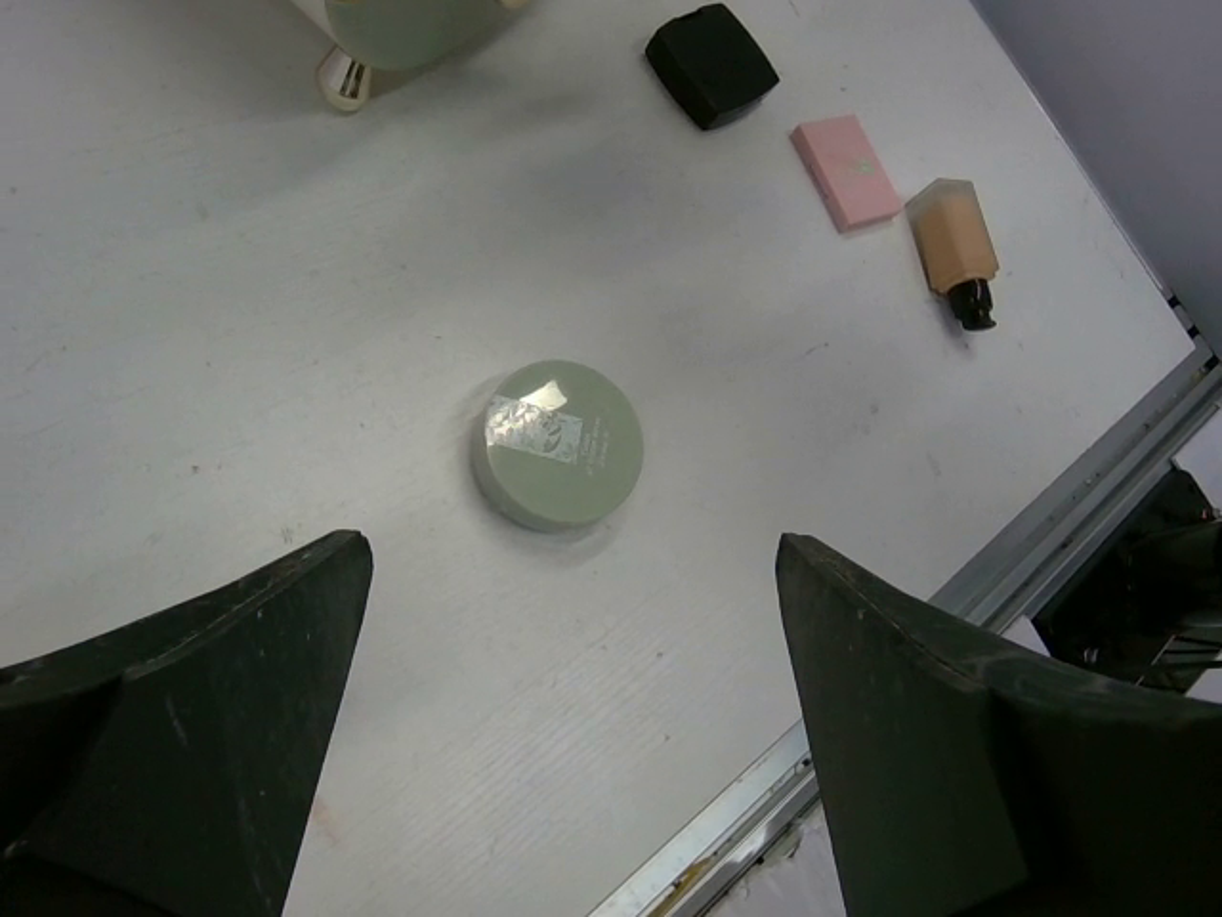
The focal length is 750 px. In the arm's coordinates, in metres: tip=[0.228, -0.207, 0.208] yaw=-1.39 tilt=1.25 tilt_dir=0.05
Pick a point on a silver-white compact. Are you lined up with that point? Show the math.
Silver-white compact: pixel (558, 446)
Going straight down, the gripper lands at: (412, 644)
Gap right in the picture ≈ 0.051 m
Gap up in the picture ≈ 0.086 m
Picture right, in the arm's axes = (cos(yaw), sin(yaw)) = (cos(-1.39), sin(-1.39)) = (0.180, -0.984)
Picture up, in the arm's axes = (-sin(yaw), cos(yaw)) = (0.984, 0.180)
Move = gap right · picture right + gap up · picture up = 0.051 · (0.180, -0.984) + 0.086 · (0.984, 0.180) = (0.094, -0.035) m
New position = tip + move = (0.228, -0.207) + (0.094, -0.035) = (0.322, -0.242) m
Length of the move = √(0.094² + (-0.035)²) = 0.100 m
Lined up (within 0.02 m)? 0.100 ≥ 0.02, so no
